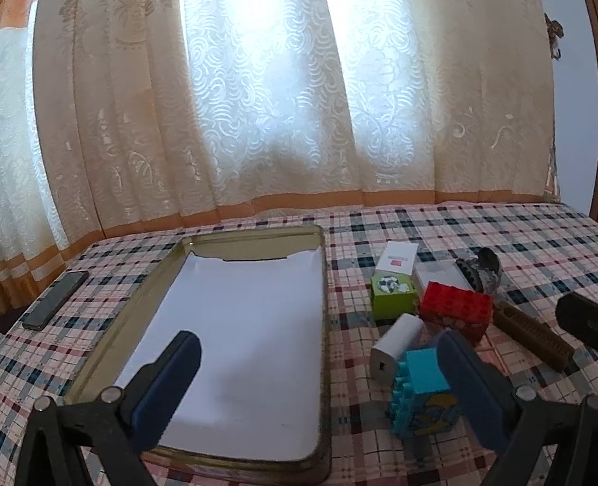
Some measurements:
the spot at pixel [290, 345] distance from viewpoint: 24.3 centimetres
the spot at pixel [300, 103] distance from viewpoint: 44.9 centimetres
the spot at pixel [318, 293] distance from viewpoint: 30.5 centimetres
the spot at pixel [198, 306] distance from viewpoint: 30.5 centimetres
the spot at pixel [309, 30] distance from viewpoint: 36.9 centimetres
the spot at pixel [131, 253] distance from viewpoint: 48.4 centimetres
